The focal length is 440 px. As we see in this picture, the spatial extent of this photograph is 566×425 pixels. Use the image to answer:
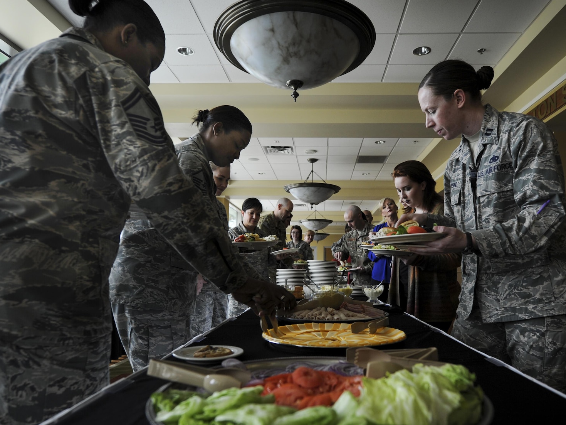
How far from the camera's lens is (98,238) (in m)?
0.94

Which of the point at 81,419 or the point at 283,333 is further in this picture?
the point at 283,333

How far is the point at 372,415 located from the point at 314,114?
5.58 metres

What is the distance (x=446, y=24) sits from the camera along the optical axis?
3.89 meters

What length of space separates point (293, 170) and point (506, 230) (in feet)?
27.3

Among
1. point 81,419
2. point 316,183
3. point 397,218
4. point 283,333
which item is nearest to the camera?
point 81,419

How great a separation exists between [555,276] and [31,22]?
14.3 ft

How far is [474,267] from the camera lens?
1.42 meters

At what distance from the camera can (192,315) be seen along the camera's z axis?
10.0ft

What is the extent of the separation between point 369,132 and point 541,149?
4.83m

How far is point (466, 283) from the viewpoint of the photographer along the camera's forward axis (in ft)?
4.78

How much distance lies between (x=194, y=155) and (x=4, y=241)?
101cm

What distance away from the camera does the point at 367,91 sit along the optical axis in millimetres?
5281

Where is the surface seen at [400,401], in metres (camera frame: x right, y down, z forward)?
(0.10, 0.17, 0.38)

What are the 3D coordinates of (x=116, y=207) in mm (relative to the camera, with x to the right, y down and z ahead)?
(-359, -11, 991)

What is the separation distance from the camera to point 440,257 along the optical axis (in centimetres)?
219

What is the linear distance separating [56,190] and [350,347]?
25.1 inches

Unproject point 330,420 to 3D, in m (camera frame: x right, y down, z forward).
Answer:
(0.04, 0.18, 0.37)

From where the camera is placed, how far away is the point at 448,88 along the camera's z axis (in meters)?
1.50

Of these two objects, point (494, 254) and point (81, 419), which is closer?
point (81, 419)

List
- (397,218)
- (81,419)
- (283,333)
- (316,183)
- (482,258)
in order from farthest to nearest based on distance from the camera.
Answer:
(316,183)
(397,218)
(482,258)
(283,333)
(81,419)

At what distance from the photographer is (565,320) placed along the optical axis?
3.89ft

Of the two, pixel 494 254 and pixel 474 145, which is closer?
pixel 494 254
